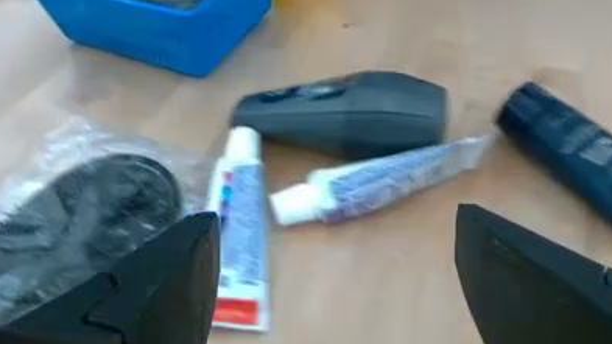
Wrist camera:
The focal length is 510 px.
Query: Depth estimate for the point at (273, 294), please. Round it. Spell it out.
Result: Nine inches
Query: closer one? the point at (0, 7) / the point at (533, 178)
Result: The point at (533, 178)
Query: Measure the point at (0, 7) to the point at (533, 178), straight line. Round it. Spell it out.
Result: Seventeen inches
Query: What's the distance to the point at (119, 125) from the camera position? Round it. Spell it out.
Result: Twelve inches
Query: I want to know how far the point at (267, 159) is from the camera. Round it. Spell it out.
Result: Eleven inches
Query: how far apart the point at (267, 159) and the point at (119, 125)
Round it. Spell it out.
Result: Four inches
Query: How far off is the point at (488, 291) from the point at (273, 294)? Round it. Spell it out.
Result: Six inches
